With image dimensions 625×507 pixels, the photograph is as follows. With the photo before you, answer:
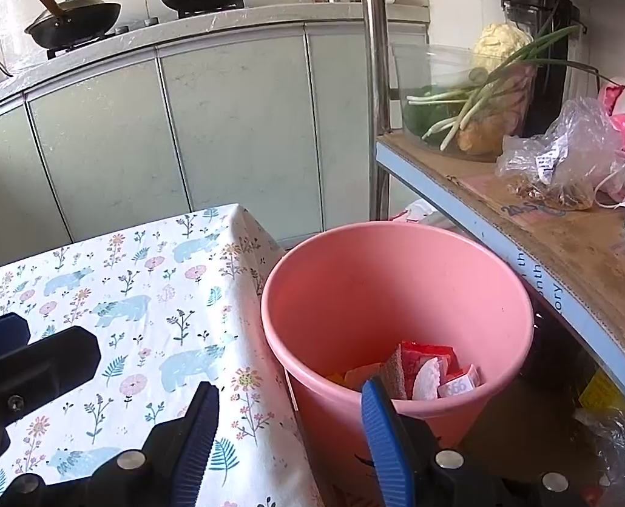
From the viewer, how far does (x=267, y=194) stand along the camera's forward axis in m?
1.089

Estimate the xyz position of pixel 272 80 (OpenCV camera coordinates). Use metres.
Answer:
(-0.101, -0.465, 0.920)

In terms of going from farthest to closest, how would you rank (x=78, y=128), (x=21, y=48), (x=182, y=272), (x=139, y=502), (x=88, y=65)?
(x=21, y=48), (x=78, y=128), (x=88, y=65), (x=182, y=272), (x=139, y=502)

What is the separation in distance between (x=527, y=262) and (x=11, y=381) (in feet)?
1.221

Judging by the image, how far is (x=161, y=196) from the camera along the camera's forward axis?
0.996 metres

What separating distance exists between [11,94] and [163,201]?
0.569 meters

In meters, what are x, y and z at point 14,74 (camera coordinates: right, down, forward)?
(-1.225, -0.812, 1.065)

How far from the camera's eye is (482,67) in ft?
1.250

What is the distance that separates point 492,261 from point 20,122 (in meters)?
1.115

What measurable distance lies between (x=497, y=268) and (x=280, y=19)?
84.3 cm

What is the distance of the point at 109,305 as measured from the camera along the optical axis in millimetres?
318

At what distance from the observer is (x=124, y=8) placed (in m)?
1.089

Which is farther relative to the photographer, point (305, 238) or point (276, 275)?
point (305, 238)

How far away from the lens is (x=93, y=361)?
0.101 meters

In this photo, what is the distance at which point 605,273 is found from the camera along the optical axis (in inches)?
9.46

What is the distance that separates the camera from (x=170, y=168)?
965 millimetres

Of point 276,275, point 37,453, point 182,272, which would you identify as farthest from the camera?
point 182,272

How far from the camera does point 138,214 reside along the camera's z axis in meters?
1.000

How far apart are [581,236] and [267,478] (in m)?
0.331

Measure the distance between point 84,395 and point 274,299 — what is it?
0.171m

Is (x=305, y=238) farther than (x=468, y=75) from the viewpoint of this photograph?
Yes

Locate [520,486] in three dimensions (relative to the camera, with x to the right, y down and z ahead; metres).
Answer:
(0.050, 0.052, 0.064)

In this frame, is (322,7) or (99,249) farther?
(322,7)
